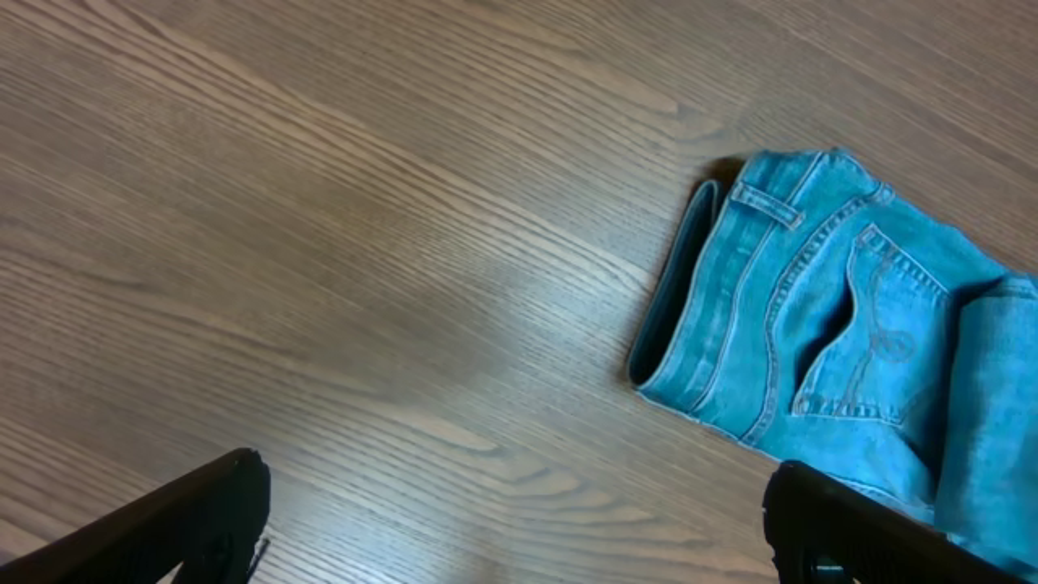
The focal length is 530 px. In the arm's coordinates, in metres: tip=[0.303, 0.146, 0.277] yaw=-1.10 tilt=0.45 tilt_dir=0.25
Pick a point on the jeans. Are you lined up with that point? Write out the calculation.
Jeans: at (837, 341)
Spot straight below the gripper: (477, 334)
Offset right in the picture ≈ 0.252 m
Offset up in the picture ≈ -0.003 m
Picture right, in the arm's axes = (cos(yaw), sin(yaw)) = (cos(-1.10), sin(-1.10)) = (0.454, -0.891)
Picture up, in the arm's axes = (-sin(yaw), cos(yaw)) = (0.891, 0.454)
Move = offset right × picture right + offset up × picture up = 0.252 × (0.454, -0.891) + (-0.003) × (0.891, 0.454) = (0.112, -0.226) m
New position = tip + move = (0.303, 0.146) + (0.112, -0.226) = (0.415, -0.080) m
Distance to move = √(0.112² + (-0.226)²) = 0.252 m
Lined up (within 0.02 m)? 0.252 ≥ 0.02, so no
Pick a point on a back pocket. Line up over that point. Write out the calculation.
Back pocket: at (873, 373)
Spot straight below the gripper: (477, 334)
Offset right in the picture ≈ 0.286 m
Offset up in the picture ≈ -0.028 m
Picture right, in the arm's axes = (cos(yaw), sin(yaw)) = (cos(-1.10), sin(-1.10)) = (0.454, -0.891)
Picture up, in the arm's axes = (-sin(yaw), cos(yaw)) = (0.891, 0.454)
Move = offset right × picture right + offset up × picture up = 0.286 × (0.454, -0.891) + (-0.028) × (0.891, 0.454) = (0.105, -0.268) m
New position = tip + move = (0.303, 0.146) + (0.105, -0.268) = (0.408, -0.122) m
Distance to move = √(0.105² + (-0.268)²) = 0.288 m
Lined up before moving (within 0.02 m)? 0.288 ≥ 0.02, so no
